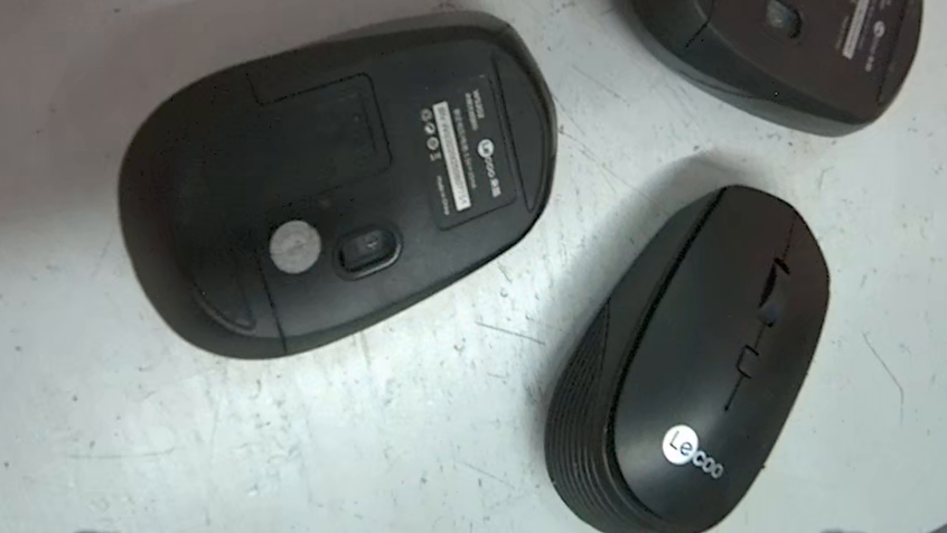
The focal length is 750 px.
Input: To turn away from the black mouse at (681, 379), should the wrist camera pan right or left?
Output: left
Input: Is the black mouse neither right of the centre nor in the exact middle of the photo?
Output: no
